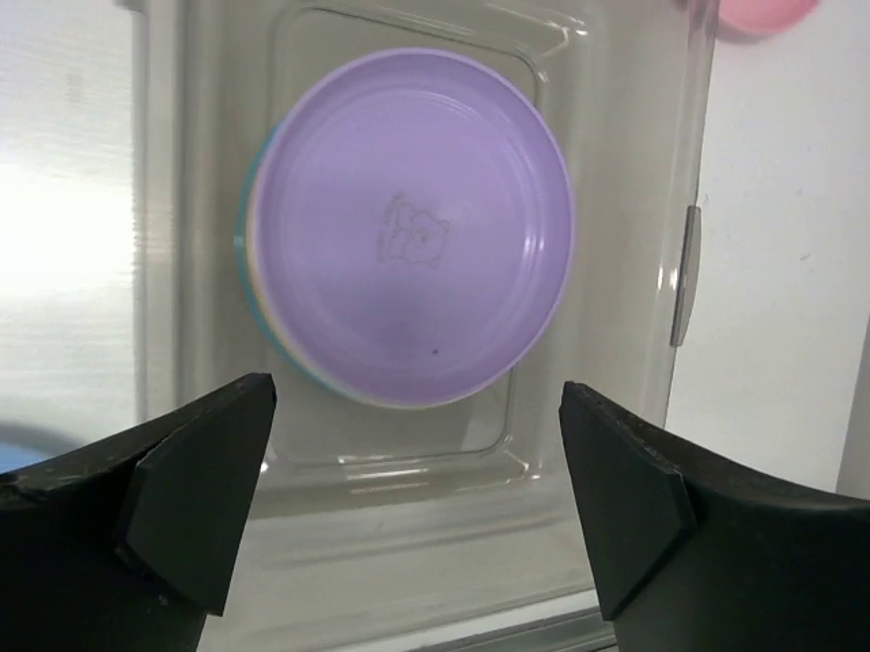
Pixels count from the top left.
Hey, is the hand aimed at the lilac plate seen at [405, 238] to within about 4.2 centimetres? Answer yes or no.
No.
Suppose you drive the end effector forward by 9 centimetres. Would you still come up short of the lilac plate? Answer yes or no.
Yes.
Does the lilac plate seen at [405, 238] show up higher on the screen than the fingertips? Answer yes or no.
Yes.
